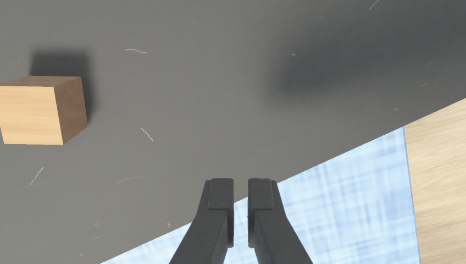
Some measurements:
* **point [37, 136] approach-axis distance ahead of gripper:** 4.6 centimetres
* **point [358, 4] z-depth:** 18.6 centimetres
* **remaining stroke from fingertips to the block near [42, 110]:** 5.1 centimetres
